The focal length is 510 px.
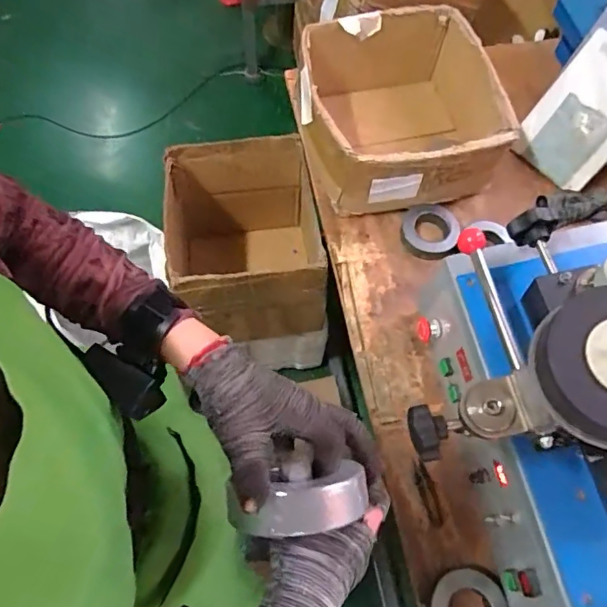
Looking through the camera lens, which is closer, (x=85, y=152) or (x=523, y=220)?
(x=523, y=220)

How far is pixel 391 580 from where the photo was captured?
121.2cm

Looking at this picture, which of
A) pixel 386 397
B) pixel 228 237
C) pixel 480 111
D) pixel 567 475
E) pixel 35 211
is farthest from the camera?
pixel 228 237

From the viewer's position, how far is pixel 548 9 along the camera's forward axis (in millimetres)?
1367

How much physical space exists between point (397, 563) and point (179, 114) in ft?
5.127

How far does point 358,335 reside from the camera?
2.864 ft

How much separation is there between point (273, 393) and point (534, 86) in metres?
1.027

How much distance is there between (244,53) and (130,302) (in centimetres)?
197.0

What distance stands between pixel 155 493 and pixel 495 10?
146.2cm

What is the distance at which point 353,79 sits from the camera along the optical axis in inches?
42.80

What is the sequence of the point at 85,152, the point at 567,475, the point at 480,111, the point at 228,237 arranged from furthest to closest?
the point at 85,152 > the point at 228,237 > the point at 480,111 > the point at 567,475

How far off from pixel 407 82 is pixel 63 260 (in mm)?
888

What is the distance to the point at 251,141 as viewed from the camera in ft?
3.383

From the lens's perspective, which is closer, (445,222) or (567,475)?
(567,475)

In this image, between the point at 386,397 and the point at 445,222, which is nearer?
the point at 386,397

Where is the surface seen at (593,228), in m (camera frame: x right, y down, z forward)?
(0.415, -0.107, 0.727)

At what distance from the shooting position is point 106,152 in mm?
1846

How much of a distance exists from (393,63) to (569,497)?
846 mm

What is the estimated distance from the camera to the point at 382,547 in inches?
47.67

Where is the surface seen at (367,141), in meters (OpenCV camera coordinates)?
(0.131, -0.331, 1.042)

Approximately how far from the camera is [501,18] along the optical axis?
1.358 metres

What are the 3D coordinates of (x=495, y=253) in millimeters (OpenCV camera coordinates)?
(275, -72, 728)

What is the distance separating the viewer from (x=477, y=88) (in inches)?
37.07
